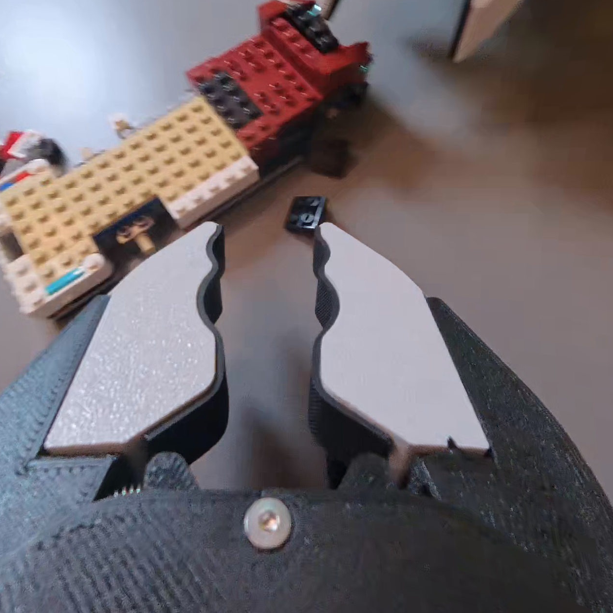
Need the closer of the spot at x=352, y=347 and the spot at x=18, y=202 to the camera.

the spot at x=352, y=347

Estimate the real-world distance between the spot at x=278, y=302 and the spot at x=352, y=347.

3.4in

For this image, determine the depth of the spot at x=184, y=445.

2.9in

Is the spot at x=111, y=78 in excess of 10in from the lens?

no

Is it the spot at x=606, y=402 or the spot at x=492, y=127 that's farther from the camera?

the spot at x=492, y=127

distance camera the spot at x=278, y=302

6.5in

